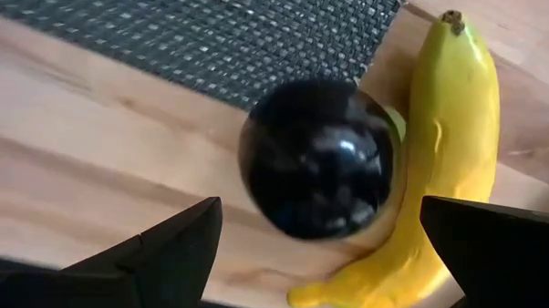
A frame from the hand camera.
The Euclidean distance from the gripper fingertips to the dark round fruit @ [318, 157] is 0.024m.
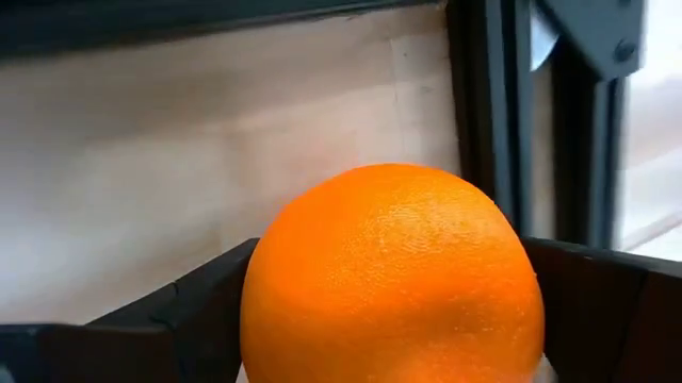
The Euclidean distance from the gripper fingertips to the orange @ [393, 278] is 0.040m.
